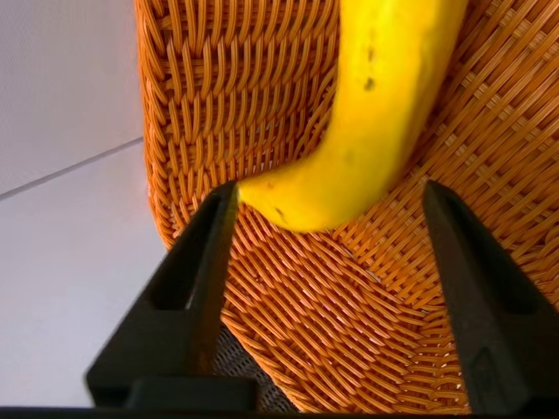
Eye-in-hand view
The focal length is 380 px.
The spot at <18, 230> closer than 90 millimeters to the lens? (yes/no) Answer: No.
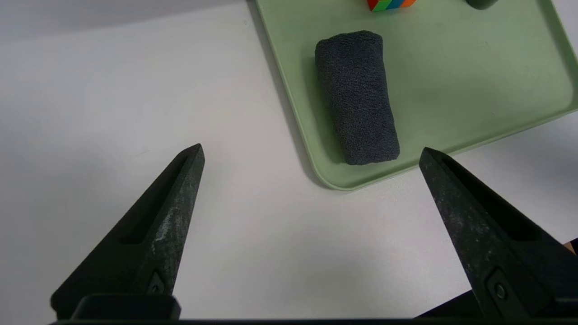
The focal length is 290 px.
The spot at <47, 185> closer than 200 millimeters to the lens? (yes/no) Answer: No.
